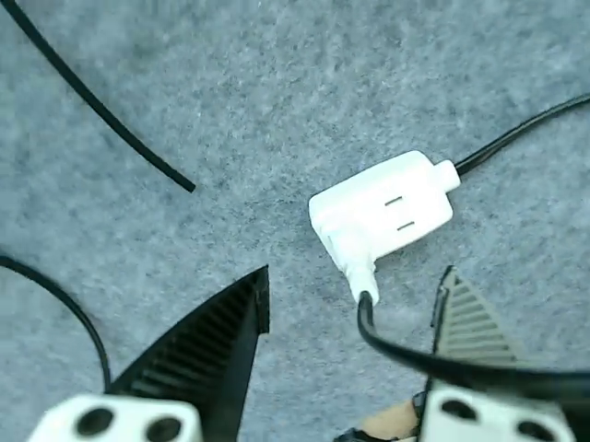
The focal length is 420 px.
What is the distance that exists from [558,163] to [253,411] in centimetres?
19.4

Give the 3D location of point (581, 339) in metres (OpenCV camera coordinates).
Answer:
(0.145, 0.060, 0.210)

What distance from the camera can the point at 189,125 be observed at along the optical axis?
154mm

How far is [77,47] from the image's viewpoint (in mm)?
141

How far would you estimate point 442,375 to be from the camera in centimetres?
8.2

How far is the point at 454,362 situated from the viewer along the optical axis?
0.273 feet

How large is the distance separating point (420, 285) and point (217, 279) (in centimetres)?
9.4

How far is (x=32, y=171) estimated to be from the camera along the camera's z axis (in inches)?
6.43

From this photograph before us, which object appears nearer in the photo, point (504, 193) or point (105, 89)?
point (105, 89)

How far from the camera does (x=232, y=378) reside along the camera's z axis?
0.093 meters

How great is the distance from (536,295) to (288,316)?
0.118m

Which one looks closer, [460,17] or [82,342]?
[460,17]

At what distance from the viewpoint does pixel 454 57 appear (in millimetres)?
143

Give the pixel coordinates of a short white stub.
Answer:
[356, 263]

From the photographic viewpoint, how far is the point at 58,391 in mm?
224

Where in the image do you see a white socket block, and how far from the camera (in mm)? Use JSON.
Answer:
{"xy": [383, 209], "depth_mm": 148}

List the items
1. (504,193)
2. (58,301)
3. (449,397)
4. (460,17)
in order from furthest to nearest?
(58,301) → (504,193) → (460,17) → (449,397)

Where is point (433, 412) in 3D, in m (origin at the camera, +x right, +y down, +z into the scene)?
(0.024, 0.033, 0.073)

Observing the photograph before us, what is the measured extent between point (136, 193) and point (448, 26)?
13.0cm

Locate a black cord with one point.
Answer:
[515,133]
